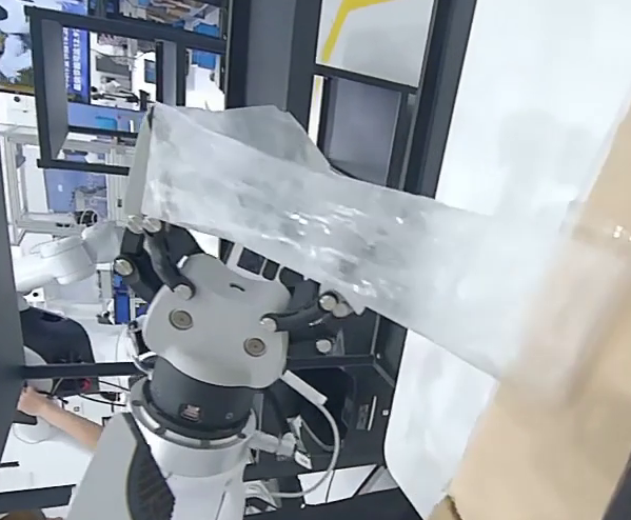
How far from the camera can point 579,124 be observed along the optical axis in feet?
1.079

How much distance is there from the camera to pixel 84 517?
0.295ft

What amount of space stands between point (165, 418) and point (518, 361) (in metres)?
0.216

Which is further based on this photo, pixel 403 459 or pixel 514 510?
pixel 403 459

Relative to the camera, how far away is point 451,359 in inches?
18.15

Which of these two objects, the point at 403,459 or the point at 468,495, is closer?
the point at 468,495

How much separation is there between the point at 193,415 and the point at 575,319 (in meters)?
0.224

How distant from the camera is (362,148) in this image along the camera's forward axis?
5.832 ft

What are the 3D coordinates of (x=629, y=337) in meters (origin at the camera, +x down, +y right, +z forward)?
(0.018, 0.076, 0.111)

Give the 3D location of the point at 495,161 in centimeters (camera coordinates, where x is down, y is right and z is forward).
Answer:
(-8.0, 14.4, 41.2)

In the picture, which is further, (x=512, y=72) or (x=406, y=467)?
(x=406, y=467)

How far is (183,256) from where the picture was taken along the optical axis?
27.4 centimetres

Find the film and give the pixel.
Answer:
[392, 247]

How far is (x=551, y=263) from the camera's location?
5.25 inches

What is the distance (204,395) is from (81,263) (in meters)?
1.238

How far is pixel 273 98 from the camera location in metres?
0.617

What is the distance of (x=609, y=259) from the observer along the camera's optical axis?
11.7 centimetres

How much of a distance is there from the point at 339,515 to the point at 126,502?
2.956 feet
